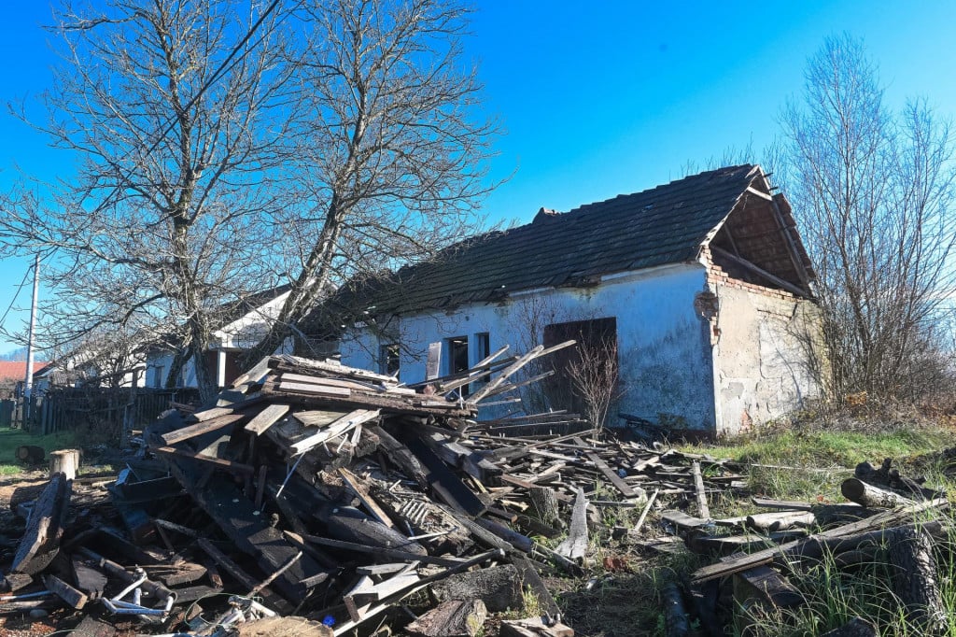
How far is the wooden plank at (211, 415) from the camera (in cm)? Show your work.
Edge pixels: (196, 418), (233, 408)
Physical size ≈ 33.0 cm
Size in pixels = √((233 - 196)² + (418 - 408)²) = 38 px
Focal length ≈ 600 px
Distance = focal length × physical size / size in pixels = 600 × 33.0 / 38 = 521.1 cm
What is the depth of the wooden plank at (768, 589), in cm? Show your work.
Edge pixels: (733, 586), (801, 594)
Physical size ≈ 38.8 cm
Size in pixels = √((801 - 733)² + (594 - 586)²) = 68 px
Distance = focal length × physical size / size in pixels = 600 × 38.8 / 68 = 342.4 cm
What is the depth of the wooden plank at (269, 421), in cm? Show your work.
Edge pixels: (250, 432), (284, 404)
Physical size ≈ 35.7 cm
Size in pixels = √((284 - 250)² + (432 - 404)²) = 44 px
Distance = focal length × physical size / size in pixels = 600 × 35.7 / 44 = 486.8 cm
